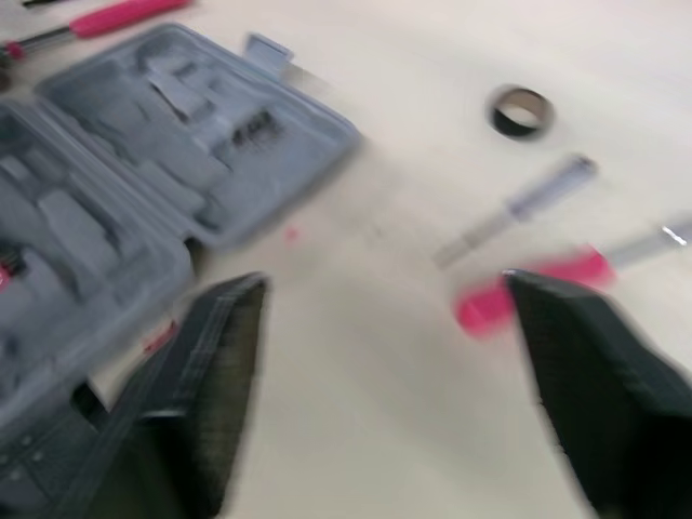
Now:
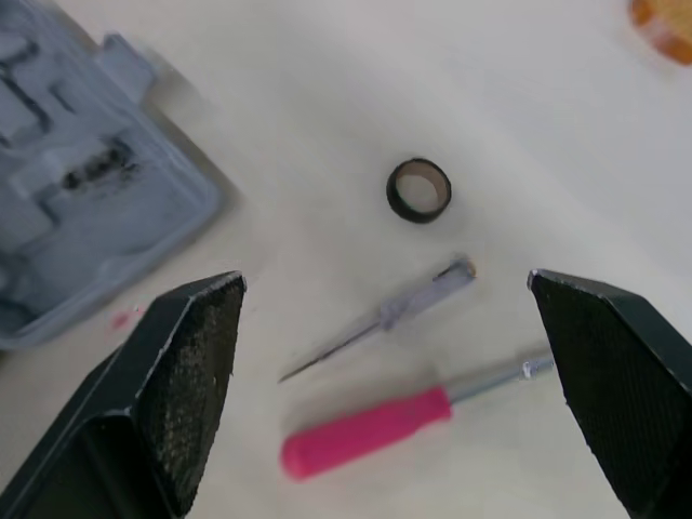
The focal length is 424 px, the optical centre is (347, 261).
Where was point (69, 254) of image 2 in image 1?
[244, 188]
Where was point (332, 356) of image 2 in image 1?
[478, 242]
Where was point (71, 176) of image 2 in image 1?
[238, 134]
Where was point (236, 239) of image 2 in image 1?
[372, 166]
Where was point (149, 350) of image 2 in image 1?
on the gripper
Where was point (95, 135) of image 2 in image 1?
[248, 108]
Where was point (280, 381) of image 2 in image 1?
[437, 263]
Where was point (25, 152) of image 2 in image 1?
[199, 127]
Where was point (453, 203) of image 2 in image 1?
[553, 116]
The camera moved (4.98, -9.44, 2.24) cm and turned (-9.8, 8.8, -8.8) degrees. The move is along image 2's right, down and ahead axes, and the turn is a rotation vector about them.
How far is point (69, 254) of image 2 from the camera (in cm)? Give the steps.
In image 1: (244, 188)
Lens distortion: small
With the camera's turn undone = (244, 188) rotated by (9.8, -8.8, 8.8) degrees = (185, 82)
Shift in y = 82 - 254 = -172 px
Pixels from centre = 82 - 261 = -179 px
Depth = (focal length · move down - pixels from centre · move ahead) / shift = (424 · (-9.44) - (-179) · 2.24) / (-172) = (-4002.56 - (-400.96)) / (-172) = -3601.6 / (-172) = 20.9 cm
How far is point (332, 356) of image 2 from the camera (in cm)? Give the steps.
In image 1: (478, 242)
Lens distortion: small
With the camera's turn undone = (478, 242) rotated by (9.8, -8.8, 8.8) degrees = (418, 185)
Shift in y = 185 - 356 = -171 px
Pixels from centre = 185 - 261 = -76 px
Depth = (focal length · move down - pixels from centre · move ahead) / shift = (424 · (-9.44) - (-76) · 2.24) / (-171) = (-4002.56 - (-170.24)) / (-171) = -3832.32 / (-171) = 22.4 cm
